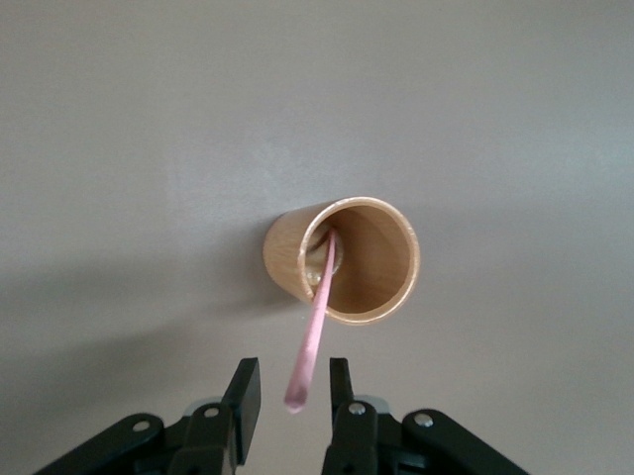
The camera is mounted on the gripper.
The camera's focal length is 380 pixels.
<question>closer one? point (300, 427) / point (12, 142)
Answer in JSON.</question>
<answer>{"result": "point (12, 142)"}</answer>
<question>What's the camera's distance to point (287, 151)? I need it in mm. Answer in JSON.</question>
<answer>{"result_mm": 344}</answer>
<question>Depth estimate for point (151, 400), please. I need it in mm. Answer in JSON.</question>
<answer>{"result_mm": 317}</answer>
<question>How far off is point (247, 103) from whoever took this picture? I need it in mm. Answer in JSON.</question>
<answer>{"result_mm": 332}</answer>
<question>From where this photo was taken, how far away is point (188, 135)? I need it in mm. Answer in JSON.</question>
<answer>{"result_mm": 319}</answer>
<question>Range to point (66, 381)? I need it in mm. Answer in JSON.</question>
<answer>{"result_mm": 298}</answer>
